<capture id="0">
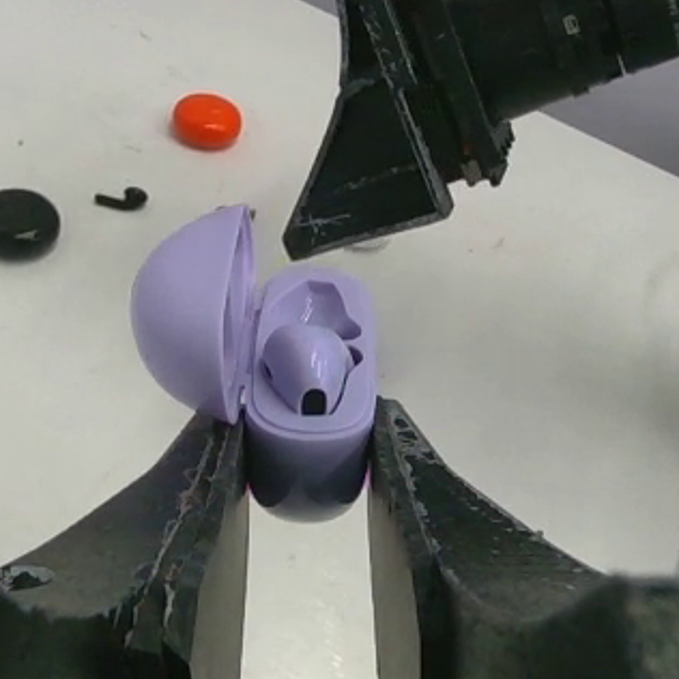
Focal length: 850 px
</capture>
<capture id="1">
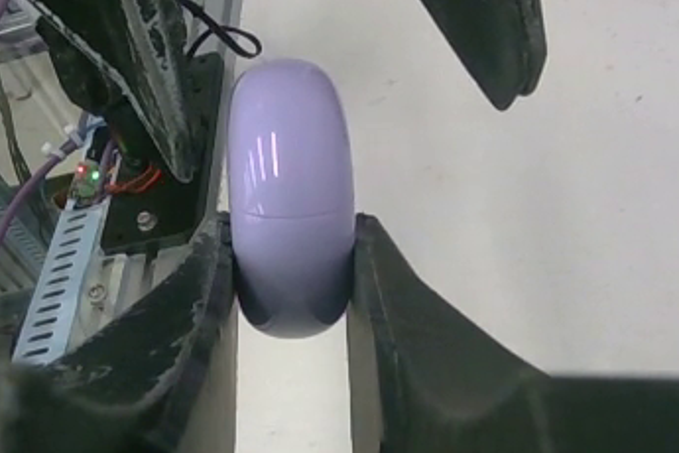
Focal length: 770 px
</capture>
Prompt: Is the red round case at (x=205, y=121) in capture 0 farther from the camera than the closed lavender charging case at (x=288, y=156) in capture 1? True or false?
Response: true

